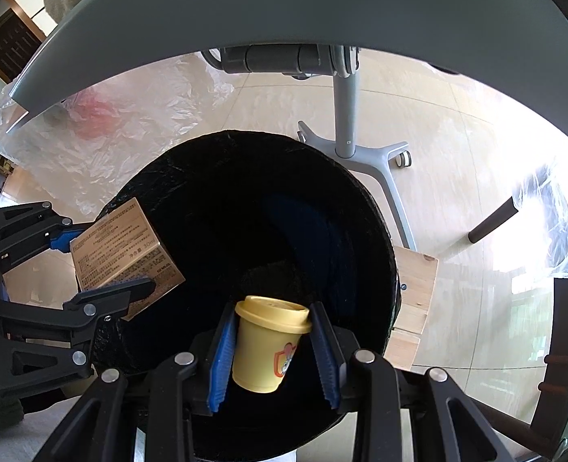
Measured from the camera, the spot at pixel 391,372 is 61 mm away.
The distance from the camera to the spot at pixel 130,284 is 116 mm.
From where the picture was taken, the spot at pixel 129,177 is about 414 mm away.
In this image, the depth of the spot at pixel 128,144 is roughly 386 mm.
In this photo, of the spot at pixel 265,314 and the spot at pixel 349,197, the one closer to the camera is the spot at pixel 265,314.
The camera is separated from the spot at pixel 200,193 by 217 mm.
